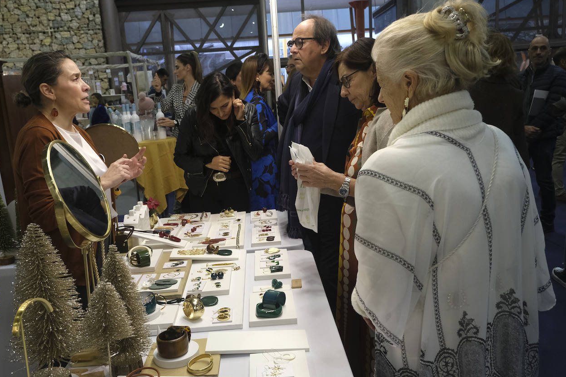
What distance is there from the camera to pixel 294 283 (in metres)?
1.79

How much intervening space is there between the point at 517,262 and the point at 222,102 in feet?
7.11

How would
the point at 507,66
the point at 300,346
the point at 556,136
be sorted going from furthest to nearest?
the point at 556,136 → the point at 507,66 → the point at 300,346

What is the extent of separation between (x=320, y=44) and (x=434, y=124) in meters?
1.54

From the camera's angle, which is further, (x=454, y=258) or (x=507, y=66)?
(x=507, y=66)

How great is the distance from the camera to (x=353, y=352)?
203 cm

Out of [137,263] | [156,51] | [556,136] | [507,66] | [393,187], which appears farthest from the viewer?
[156,51]

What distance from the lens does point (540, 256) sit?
1339 mm

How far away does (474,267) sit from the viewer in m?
1.17

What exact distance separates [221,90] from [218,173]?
0.57 m

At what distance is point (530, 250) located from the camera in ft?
4.21

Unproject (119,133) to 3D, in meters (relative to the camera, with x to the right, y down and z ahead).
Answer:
(-1.10, -0.37, 3.07)

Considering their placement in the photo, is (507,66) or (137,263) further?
(507,66)

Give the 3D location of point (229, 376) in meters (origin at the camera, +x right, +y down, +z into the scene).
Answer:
(-0.15, 0.52, 1.25)

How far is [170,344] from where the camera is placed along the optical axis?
1.29m

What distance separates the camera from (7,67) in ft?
27.9

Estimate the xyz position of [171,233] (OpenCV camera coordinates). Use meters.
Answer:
(-0.63, 0.25, 2.57)

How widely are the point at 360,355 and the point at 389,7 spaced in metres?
3.12

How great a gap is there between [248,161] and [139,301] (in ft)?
6.76

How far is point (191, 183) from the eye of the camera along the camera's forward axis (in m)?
3.24

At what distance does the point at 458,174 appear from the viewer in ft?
3.74

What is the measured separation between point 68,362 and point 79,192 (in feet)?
1.61
